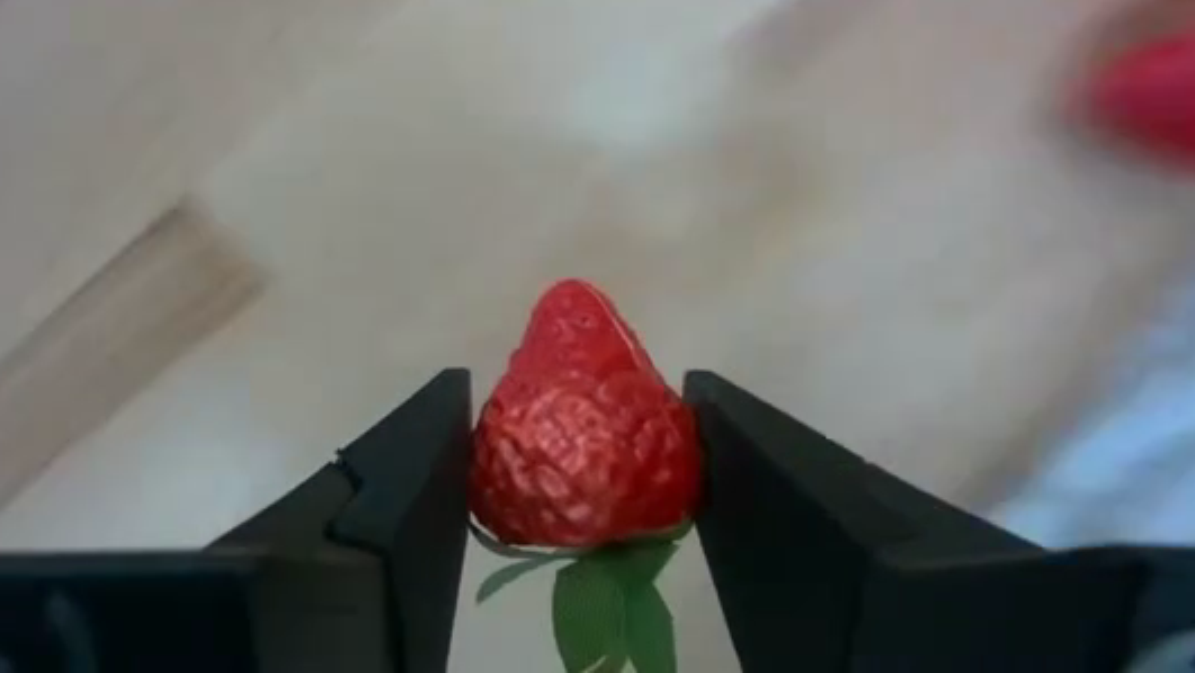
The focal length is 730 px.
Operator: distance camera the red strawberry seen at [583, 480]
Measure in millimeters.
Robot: Its depth is about 87 mm.
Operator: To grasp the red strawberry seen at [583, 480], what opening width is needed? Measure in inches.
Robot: roughly 1.1 in
